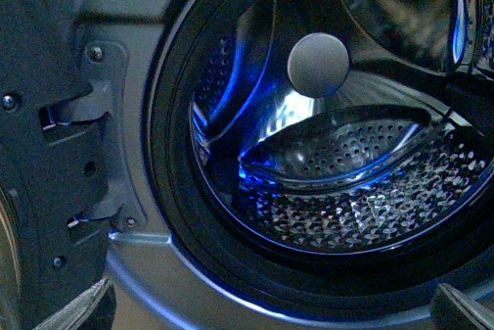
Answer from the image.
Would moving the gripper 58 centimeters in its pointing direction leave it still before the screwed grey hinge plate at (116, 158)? no
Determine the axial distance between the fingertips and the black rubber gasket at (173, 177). about 244 millimeters
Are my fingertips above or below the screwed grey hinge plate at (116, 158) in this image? below
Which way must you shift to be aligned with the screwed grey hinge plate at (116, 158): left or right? left
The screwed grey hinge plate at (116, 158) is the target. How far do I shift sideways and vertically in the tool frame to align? 109 millimeters left, then 52 millimeters down
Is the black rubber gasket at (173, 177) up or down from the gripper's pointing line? down
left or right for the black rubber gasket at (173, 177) left
